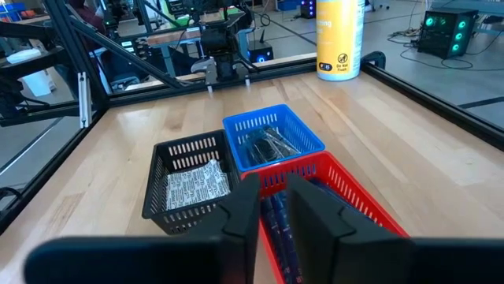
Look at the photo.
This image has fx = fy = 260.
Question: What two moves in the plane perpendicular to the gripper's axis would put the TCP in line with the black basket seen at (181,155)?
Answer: left: 121 mm, then down: 107 mm

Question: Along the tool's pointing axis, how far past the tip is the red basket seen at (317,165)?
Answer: 192 mm

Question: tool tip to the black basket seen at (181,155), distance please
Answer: 320 mm

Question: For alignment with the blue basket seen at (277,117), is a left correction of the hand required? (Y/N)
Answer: N

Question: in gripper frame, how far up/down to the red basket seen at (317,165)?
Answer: down: 83 mm

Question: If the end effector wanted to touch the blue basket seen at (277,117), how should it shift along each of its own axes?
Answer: right: 35 mm, then down: 61 mm, then forward: 335 mm

